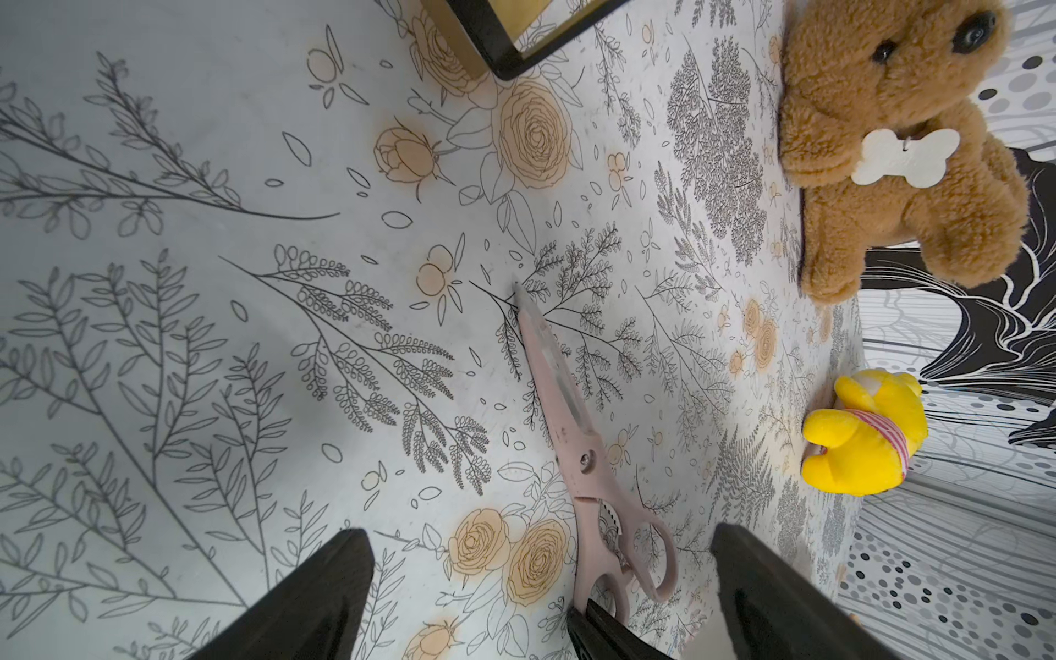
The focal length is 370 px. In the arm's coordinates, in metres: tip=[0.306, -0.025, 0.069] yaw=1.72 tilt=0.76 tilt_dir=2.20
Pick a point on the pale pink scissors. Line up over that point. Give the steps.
Pale pink scissors: pixel (592, 484)
Going straight down, the gripper lands at: (433, 457)
Gap right in the picture ≈ 0.080 m
Gap up in the picture ≈ -0.035 m
Picture right, in the arm's axes = (cos(yaw), sin(yaw)) = (cos(1.72), sin(1.72)) = (-0.149, 0.989)
Picture up, in the arm's axes = (-sin(yaw), cos(yaw)) = (-0.989, -0.149)
Move = gap right * picture right + gap up * picture up = 0.080 * (-0.149, 0.989) + (-0.035) * (-0.989, -0.149) = (0.023, 0.084) m
New position = tip + move = (0.306, -0.025) + (0.023, 0.084) = (0.329, 0.059) m
Distance to move = sqrt(0.023^2 + 0.084^2) = 0.087 m
Lined up already (within 0.02 m)? 0.087 >= 0.02, so no
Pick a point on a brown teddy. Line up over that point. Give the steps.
Brown teddy: pixel (885, 62)
Going straight down, the gripper lands at: (433, 457)
Gap right in the picture ≈ 0.286 m
Gap up in the picture ≈ 0.190 m
Picture right, in the arm's axes = (cos(yaw), sin(yaw)) = (cos(1.72), sin(1.72)) = (-0.149, 0.989)
Picture up, in the arm's axes = (-sin(yaw), cos(yaw)) = (-0.989, -0.149)
Move = gap right * picture right + gap up * picture up = 0.286 * (-0.149, 0.989) + 0.190 * (-0.989, -0.149) = (-0.231, 0.255) m
New position = tip + move = (0.306, -0.025) + (-0.231, 0.255) = (0.075, 0.230) m
Distance to move = sqrt((-0.231)^2 + 0.255^2) = 0.344 m
Lined up already (within 0.02 m)? 0.344 >= 0.02, so no
